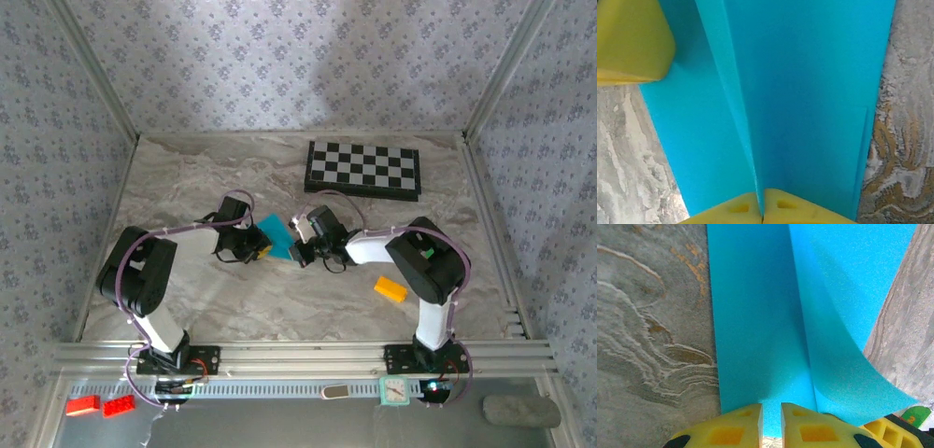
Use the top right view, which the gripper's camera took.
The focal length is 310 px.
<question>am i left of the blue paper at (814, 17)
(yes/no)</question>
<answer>yes</answer>
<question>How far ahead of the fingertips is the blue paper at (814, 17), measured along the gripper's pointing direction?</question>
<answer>Around 3.7 cm to go.</answer>
